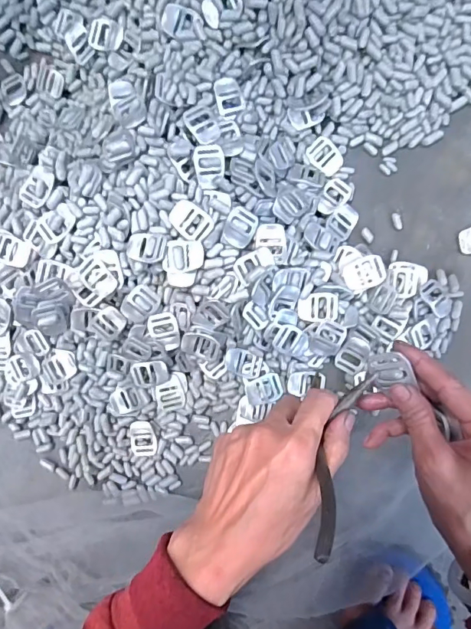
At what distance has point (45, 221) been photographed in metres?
0.453

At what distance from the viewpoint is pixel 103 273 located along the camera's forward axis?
1.444 feet

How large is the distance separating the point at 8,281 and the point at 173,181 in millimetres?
208

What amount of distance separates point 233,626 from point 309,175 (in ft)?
1.583

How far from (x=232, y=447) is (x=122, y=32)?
44.4 cm

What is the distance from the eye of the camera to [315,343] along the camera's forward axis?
0.465m

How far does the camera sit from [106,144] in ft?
1.467

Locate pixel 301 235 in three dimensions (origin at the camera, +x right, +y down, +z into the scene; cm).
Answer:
(6.7, -7.9, 46.9)

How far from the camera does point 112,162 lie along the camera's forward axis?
44.4 cm

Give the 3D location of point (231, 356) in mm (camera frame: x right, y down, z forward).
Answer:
(-4, 45, 468)

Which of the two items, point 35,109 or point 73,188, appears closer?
point 73,188

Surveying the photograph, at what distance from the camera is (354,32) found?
1.530ft

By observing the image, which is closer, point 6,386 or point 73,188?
point 73,188

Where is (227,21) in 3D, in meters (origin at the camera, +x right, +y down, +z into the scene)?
(-0.008, -0.283, 0.469)

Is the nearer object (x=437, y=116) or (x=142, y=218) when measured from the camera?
(x=142, y=218)

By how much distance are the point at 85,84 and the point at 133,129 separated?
125 mm

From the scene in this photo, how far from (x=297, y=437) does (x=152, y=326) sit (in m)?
0.235

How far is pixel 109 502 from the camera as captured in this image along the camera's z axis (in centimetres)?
48.8

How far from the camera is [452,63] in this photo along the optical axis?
1.574 feet

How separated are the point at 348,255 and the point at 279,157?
125 mm

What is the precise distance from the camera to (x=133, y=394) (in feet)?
1.594
